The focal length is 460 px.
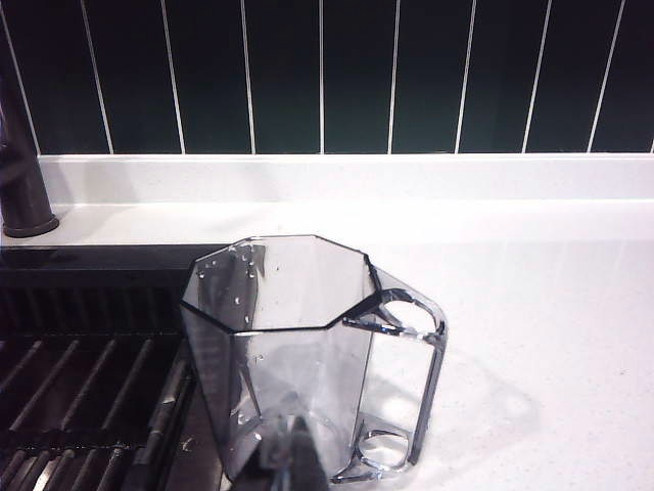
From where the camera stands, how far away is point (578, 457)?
23.1cm

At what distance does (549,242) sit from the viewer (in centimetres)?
45.9

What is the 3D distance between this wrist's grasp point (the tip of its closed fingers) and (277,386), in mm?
78

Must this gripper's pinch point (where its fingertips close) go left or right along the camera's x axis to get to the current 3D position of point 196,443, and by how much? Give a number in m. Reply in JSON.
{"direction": "left", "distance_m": 0.058}

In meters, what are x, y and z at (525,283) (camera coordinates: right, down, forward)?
(0.160, 0.033, 0.387)

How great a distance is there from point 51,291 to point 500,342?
0.358 m

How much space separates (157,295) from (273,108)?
23.5 cm

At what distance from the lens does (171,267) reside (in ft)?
1.277

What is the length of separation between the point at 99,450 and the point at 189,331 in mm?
193

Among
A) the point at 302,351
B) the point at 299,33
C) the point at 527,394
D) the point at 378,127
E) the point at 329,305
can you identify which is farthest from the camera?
the point at 378,127

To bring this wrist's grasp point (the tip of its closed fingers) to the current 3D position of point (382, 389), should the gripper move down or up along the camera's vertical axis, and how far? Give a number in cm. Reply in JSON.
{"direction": "down", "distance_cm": 4.8}

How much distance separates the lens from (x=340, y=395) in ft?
0.603

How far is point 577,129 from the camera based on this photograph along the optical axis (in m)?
0.534

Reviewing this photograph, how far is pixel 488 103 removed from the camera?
1.695 feet

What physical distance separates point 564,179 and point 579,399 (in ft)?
1.134

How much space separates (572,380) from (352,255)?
17.3 cm

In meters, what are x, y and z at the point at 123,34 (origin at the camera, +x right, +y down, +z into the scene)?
(-0.209, -0.209, 0.465)

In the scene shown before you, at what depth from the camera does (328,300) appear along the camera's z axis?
221 millimetres

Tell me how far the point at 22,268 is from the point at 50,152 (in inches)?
7.24

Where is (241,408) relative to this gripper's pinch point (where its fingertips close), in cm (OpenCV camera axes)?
(-2.6, 2.5, 8.1)

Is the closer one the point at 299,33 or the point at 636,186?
the point at 299,33

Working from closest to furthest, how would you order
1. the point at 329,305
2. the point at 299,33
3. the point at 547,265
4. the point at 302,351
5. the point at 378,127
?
the point at 302,351 → the point at 329,305 → the point at 547,265 → the point at 299,33 → the point at 378,127

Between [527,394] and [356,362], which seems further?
[527,394]

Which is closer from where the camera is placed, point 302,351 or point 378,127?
point 302,351

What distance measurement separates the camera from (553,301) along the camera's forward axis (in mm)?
364

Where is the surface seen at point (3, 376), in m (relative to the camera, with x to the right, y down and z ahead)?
(-0.255, 0.103, 0.359)

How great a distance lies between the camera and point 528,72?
1.655 ft
